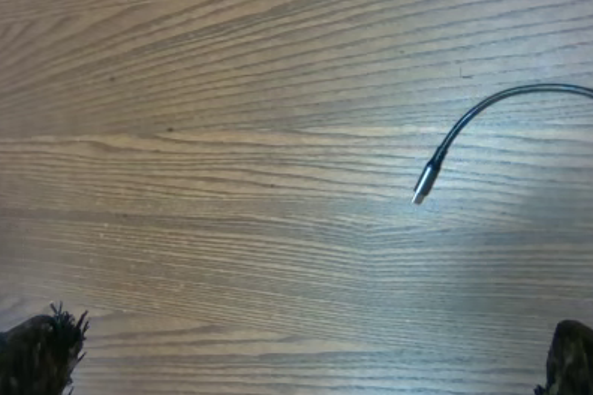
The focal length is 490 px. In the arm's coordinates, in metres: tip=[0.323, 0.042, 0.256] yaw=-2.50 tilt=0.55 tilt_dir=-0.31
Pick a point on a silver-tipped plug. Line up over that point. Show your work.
Silver-tipped plug: at (430, 172)
Where the gripper would land: (442, 220)
Offset right in the image ≈ -0.008 m
Offset up in the image ≈ 0.034 m
Image right, in the arm's axes = (cos(yaw), sin(yaw)) = (cos(-2.50), sin(-2.50)) = (-0.801, -0.598)
Image up, in the arm's axes = (-sin(yaw), cos(yaw)) = (0.598, -0.801)
Move = offset right × image right + offset up × image up = -0.008 × (-0.801, -0.598) + 0.034 × (0.598, -0.801) = (0.027, -0.022) m
New position = tip + move = (0.323, 0.042) + (0.027, -0.022) = (0.350, 0.020) m
Distance to move = √(0.027² + (-0.022)²) = 0.035 m
Lined up before moving (within 0.02 m)? 0.035 ≥ 0.02, so no
